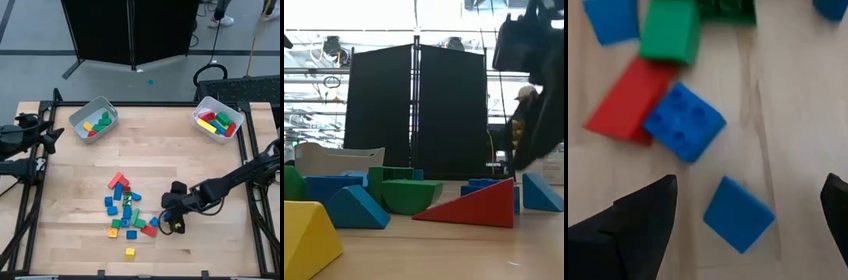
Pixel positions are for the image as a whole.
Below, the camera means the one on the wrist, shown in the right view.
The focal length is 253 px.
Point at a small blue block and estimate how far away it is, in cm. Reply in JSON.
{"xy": [739, 214], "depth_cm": 13.4}
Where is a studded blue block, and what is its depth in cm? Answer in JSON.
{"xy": [682, 121], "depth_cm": 13.9}
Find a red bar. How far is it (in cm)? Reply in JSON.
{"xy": [629, 101], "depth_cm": 15.1}
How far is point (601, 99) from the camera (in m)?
0.170
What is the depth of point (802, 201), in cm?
13.6
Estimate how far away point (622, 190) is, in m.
0.154
